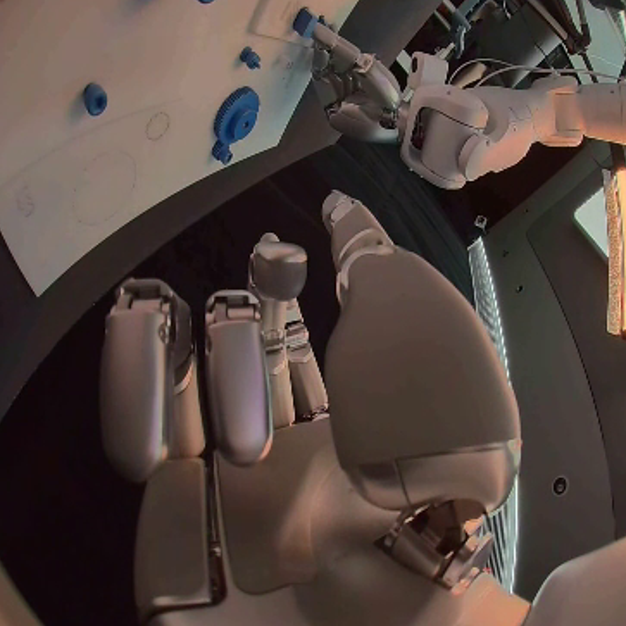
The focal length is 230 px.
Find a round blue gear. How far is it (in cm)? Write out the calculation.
Pixel: (237, 114)
Endpoints: (214, 151), (254, 91)
Size in the image = sqrt((254 - 214)^2 + (151 - 91)^2) = 72 px
Actual size ≈ 7.3 cm
Distance from the camera = focal length * actual size / size in the image = 230 * 7.3 / 72 = 23.3 cm
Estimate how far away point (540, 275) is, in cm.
143.6
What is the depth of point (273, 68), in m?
0.223
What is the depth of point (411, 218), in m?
1.810
